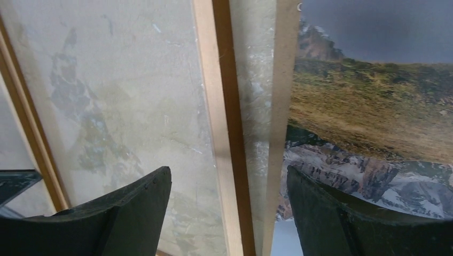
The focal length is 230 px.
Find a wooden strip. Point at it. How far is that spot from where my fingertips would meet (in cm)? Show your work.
Where the fingertips would meet: at (227, 172), depth ≈ 14.8 cm
Wooden strip: at (212, 18), depth ≈ 13.3 cm
Ahead = object depth − fingertip depth = 13.3 − 14.8 = -1.5 cm
Right of the fingertips ≈ -0.8 cm
Down from the fingertips ≈ -9.1 cm
Distance = √(ahead² + right² + down²) = √((-1.5)² + (-0.8)² + (-9.1)²) = 9.3 cm
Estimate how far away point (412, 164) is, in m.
0.123
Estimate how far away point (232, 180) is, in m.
0.168
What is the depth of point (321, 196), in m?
0.092
